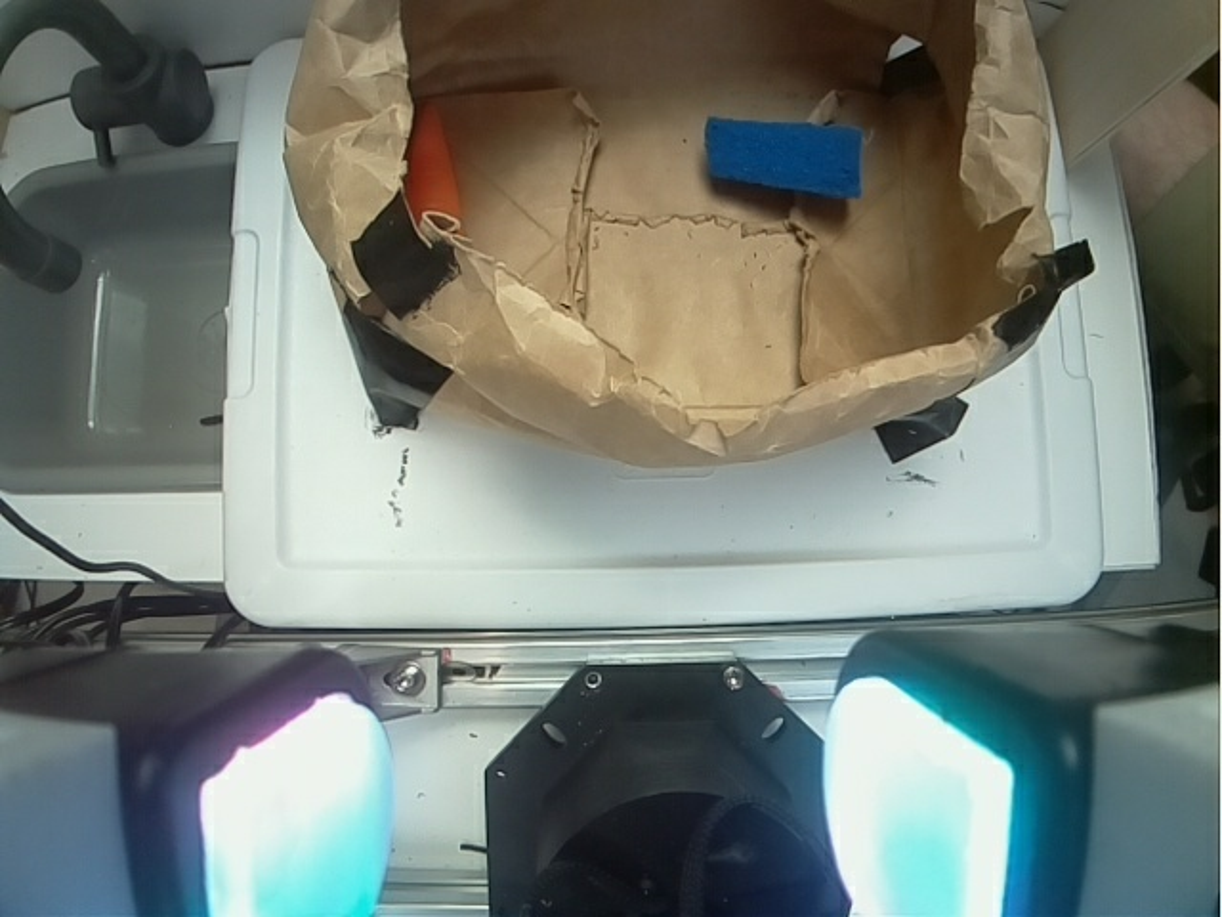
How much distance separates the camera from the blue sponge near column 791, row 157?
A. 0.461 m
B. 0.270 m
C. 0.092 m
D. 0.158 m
B
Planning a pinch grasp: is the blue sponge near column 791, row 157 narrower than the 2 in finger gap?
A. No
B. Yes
B
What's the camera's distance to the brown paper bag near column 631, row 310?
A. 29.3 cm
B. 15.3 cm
A
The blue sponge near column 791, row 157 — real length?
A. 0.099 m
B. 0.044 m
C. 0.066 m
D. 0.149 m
C
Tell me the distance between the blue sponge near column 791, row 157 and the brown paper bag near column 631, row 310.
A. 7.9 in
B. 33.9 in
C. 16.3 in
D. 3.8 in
D
